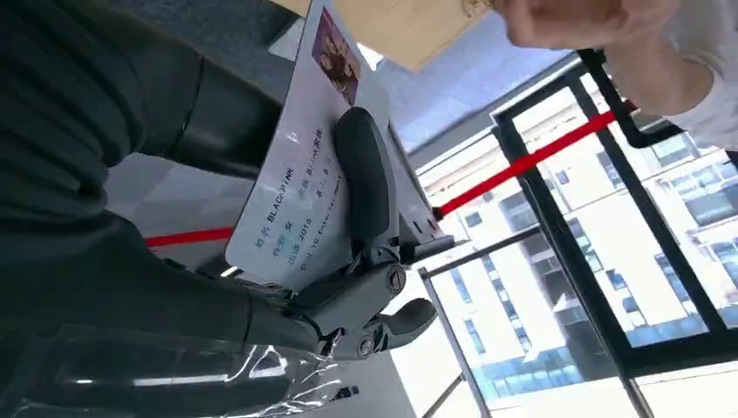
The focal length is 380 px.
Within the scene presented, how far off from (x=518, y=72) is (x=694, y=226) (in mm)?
1735

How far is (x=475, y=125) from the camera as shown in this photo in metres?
3.39

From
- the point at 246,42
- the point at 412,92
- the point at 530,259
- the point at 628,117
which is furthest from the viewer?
the point at 530,259

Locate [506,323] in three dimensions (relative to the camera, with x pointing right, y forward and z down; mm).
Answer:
(1281, 3507, 1043)

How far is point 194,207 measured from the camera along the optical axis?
2.68 metres

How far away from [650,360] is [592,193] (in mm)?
1331

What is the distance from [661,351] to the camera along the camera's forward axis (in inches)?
108.19

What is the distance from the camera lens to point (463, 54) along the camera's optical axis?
89.59 inches

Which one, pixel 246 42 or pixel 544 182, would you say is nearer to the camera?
pixel 246 42

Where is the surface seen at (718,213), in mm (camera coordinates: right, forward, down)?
(2521, 2695, 13)

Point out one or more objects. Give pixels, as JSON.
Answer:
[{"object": "white printed card", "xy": [297, 200]}]

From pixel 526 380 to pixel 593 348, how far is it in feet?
2.13

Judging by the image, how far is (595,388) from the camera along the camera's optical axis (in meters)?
3.10

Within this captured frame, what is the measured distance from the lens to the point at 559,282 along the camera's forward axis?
329.1 centimetres

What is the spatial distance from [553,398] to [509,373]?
1.296ft

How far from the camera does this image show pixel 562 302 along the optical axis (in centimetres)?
327.4

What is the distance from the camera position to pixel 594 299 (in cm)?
302.5

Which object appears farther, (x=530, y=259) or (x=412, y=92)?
(x=530, y=259)
